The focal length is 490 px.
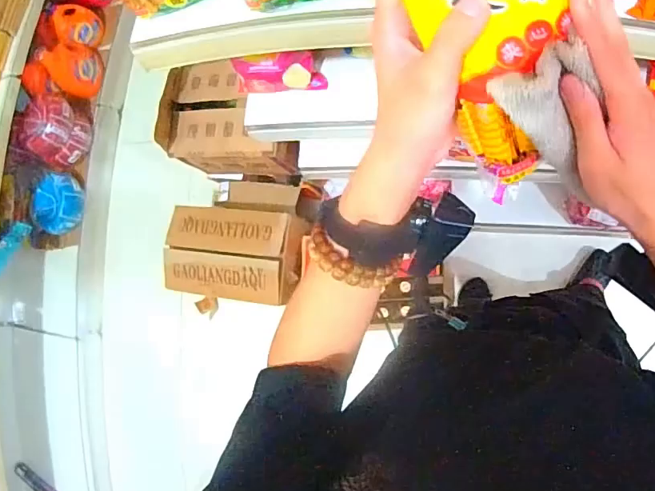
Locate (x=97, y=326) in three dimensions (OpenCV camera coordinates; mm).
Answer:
(-953, 318, 1852)

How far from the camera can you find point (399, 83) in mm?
284

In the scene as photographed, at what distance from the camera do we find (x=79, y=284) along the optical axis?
5.764ft

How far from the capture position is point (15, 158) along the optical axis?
1596 mm

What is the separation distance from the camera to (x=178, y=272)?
4.595 ft

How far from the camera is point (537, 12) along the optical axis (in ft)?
0.819

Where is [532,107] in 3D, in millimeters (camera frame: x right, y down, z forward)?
(116, -81, 259)

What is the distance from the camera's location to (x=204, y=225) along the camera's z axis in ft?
4.525

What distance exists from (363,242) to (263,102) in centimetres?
57.2

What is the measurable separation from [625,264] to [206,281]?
1209 millimetres

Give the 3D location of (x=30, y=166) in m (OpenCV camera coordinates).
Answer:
(-1.145, -0.305, 1.625)

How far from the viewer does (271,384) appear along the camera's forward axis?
0.408m

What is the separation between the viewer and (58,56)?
1503mm

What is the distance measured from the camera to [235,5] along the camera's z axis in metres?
0.479

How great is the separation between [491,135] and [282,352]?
243mm
